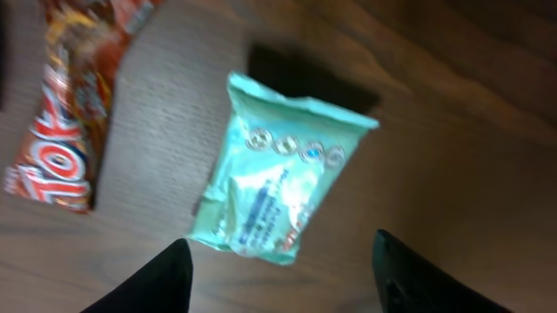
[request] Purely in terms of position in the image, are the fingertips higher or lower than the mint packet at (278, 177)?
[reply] lower
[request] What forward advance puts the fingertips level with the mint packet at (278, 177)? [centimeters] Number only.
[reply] 6.9
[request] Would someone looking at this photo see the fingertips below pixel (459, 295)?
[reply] no
